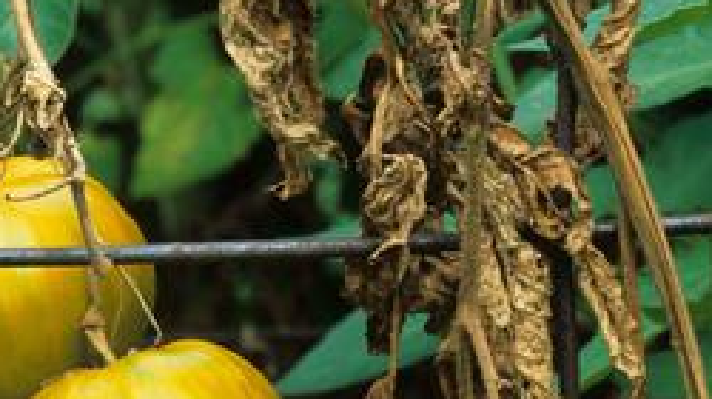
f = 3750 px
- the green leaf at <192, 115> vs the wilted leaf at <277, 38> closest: the wilted leaf
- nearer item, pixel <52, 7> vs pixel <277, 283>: pixel <52, 7>
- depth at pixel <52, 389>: 79 cm
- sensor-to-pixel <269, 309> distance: 130 cm
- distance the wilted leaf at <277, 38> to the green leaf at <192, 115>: 43 cm
